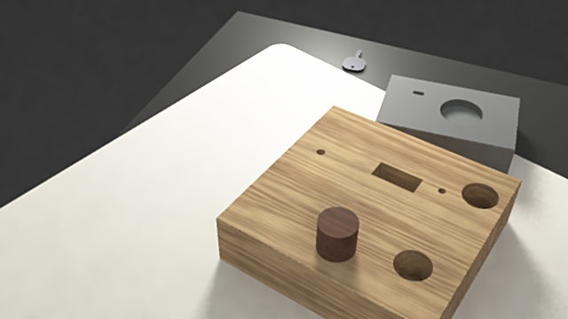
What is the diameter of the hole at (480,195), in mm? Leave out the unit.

30

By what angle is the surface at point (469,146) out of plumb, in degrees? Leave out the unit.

0

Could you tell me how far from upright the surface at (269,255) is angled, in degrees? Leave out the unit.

0

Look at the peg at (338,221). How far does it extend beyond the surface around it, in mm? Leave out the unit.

27

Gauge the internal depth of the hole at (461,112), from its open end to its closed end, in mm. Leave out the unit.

9

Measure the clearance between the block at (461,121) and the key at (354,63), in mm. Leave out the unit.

57

